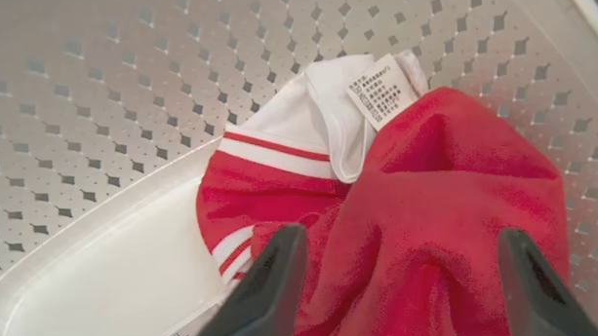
Prompt: Which is further off, the spot at pixel (284, 76) or the spot at pixel (458, 191)?
[A] the spot at pixel (284, 76)
[B] the spot at pixel (458, 191)
Response: A

Prompt: what is the distance from camera to the spot at pixel (473, 131) minus the distance to the spot at pixel (565, 317)
[A] 371 mm
[B] 243 mm
[C] 160 mm
[D] 105 mm
Response: D

Prompt: What distance is the spot at pixel (357, 84) from the camera at?
[A] 96 mm
[B] 222 mm
[C] 146 mm
Response: B

Prompt: Between the spot at pixel (566, 318) and the spot at pixel (92, 28), what's closest to the camera?
[A] the spot at pixel (566, 318)
[B] the spot at pixel (92, 28)
Response: A

Prompt: Let me check the distance from the spot at pixel (284, 76) to the spot at pixel (357, 84).
[A] 8 mm
[B] 13 mm
[C] 21 mm
[D] 35 mm
Response: D

